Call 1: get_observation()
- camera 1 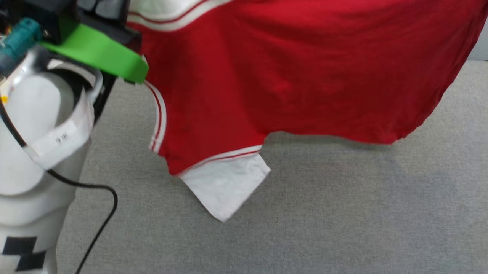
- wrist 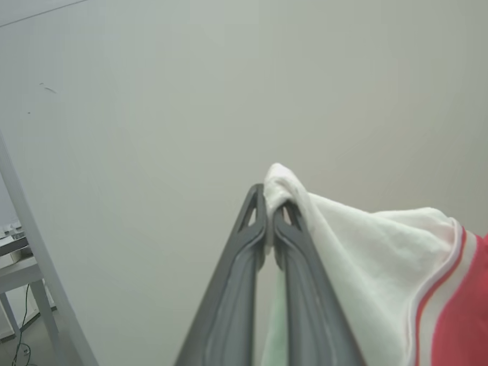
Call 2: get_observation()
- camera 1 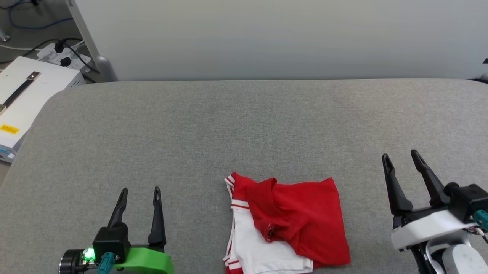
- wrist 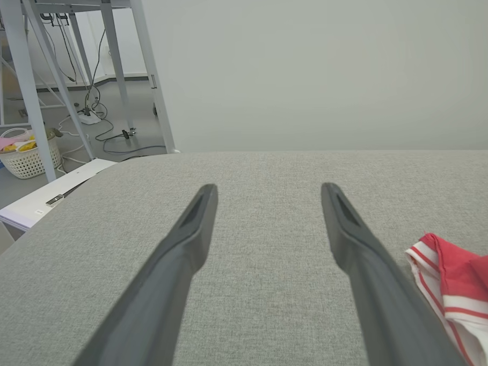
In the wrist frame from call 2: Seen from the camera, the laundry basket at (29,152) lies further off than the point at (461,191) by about 89.2 cm.
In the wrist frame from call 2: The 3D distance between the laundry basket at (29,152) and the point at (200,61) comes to 105.9 cm.
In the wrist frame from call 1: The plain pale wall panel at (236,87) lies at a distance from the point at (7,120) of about 39.3 cm.
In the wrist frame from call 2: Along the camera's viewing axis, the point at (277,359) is 18.7 cm out.
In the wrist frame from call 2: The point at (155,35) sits 60.4 cm from the camera.
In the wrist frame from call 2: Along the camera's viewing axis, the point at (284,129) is 68.0 cm out.
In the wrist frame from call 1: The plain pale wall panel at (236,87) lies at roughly 45.9 cm from the camera.
